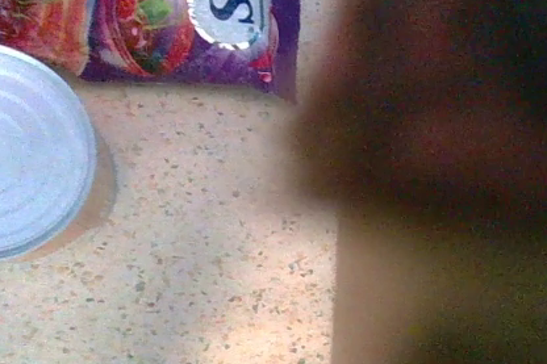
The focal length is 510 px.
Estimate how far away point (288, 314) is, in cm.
25.7
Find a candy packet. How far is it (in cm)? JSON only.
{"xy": [109, 3], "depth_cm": 21.6}
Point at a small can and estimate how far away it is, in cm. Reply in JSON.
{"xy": [16, 162], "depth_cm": 17.3}
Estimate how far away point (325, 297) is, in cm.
26.3
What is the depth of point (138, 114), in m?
0.243
